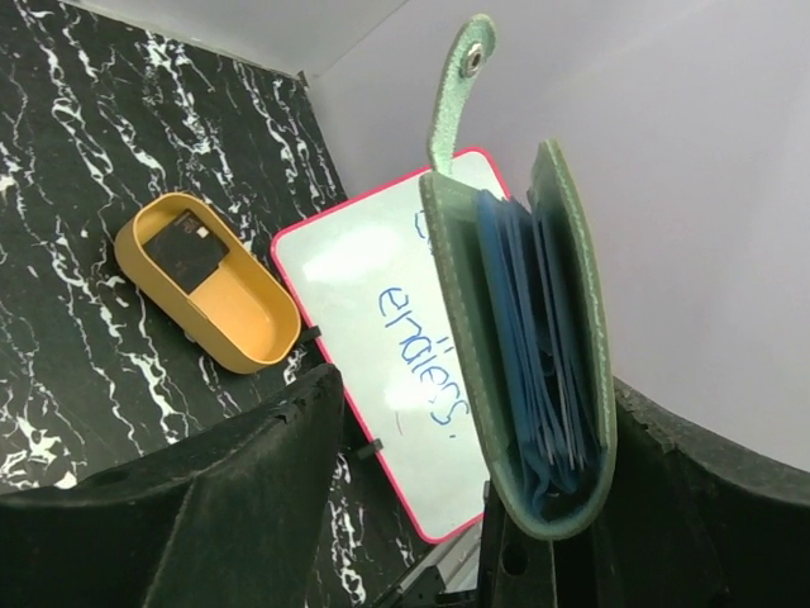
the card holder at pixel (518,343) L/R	Right.
